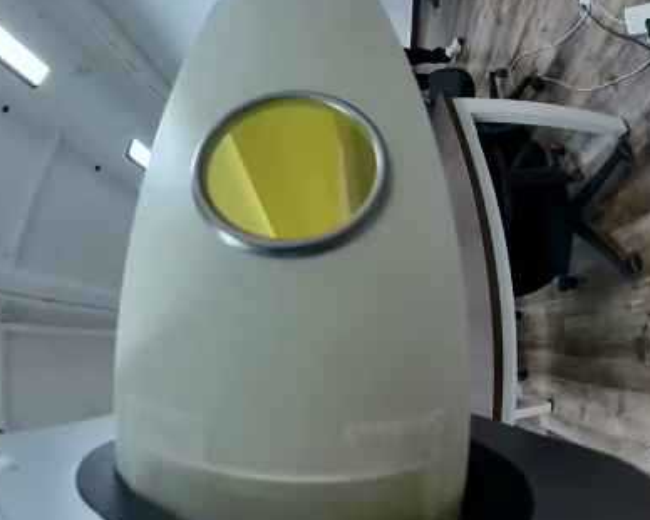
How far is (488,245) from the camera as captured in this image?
0.566m

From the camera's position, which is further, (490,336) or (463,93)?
(463,93)

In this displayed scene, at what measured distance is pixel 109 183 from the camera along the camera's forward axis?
2193 mm

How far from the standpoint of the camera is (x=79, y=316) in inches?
70.06

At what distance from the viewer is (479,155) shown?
616mm

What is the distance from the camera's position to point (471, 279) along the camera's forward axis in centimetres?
62.3

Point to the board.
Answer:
[297, 327]

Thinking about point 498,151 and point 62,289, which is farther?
point 62,289

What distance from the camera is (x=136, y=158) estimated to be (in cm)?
191.6

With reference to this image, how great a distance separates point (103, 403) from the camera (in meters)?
1.880

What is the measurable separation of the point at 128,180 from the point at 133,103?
974 millimetres

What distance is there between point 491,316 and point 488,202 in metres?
0.280

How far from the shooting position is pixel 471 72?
1626 millimetres

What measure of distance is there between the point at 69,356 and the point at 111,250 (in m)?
1.209

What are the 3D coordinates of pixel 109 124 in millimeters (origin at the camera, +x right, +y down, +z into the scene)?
(-2278, -1525, 2014)

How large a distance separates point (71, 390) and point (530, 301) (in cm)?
385.6

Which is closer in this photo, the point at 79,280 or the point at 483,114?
the point at 483,114

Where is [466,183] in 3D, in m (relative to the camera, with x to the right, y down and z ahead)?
(0.371, -0.201, 0.617)
